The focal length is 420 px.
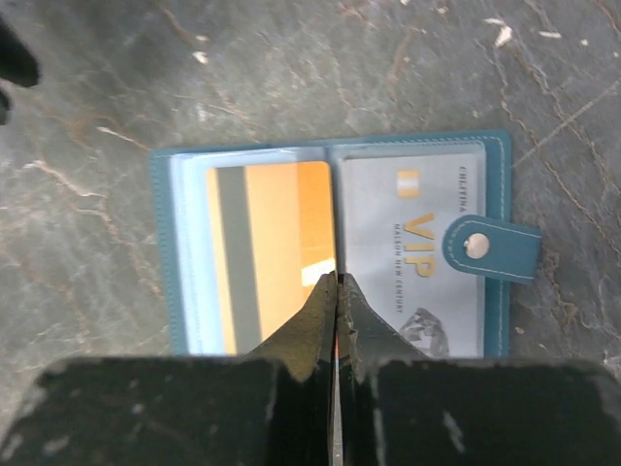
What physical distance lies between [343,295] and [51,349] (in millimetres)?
193

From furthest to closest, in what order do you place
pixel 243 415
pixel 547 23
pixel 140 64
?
pixel 140 64, pixel 547 23, pixel 243 415

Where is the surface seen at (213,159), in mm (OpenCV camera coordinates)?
(-41, -31, 184)

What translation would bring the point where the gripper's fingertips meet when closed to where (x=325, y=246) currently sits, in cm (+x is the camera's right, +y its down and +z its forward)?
(-0.3, -1.2, 2.7)

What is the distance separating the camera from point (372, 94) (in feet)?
0.576

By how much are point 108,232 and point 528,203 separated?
0.196 meters

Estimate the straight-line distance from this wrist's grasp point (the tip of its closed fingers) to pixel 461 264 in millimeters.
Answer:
57

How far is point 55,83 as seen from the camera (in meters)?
0.209

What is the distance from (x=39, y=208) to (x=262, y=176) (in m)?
0.127

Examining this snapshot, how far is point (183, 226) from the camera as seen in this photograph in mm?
195

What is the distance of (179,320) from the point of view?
0.695 ft

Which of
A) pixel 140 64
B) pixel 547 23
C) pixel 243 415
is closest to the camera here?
pixel 243 415

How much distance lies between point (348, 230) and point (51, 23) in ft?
0.559

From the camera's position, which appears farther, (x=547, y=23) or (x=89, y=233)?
(x=89, y=233)

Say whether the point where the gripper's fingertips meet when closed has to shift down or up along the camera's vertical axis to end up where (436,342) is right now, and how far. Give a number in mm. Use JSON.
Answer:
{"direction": "down", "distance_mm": 30}

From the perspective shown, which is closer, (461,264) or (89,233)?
(461,264)

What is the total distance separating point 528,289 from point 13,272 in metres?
0.257

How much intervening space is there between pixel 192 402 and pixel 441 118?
0.537 feet

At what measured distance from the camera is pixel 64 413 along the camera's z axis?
0.105 feet

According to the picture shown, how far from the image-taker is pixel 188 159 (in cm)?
19.1

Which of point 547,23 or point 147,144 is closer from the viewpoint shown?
point 547,23

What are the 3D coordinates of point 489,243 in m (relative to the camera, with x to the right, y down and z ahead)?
(0.073, 0.004, 0.166)

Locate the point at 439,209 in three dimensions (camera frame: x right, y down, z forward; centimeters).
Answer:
(5.4, -1.0, 17.2)

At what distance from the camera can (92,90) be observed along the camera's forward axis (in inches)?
8.09

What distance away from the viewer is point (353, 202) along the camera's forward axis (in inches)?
6.90

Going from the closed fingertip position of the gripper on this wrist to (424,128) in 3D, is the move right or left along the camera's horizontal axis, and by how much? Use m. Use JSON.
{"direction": "right", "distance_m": 0.038}

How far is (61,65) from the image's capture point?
207 millimetres
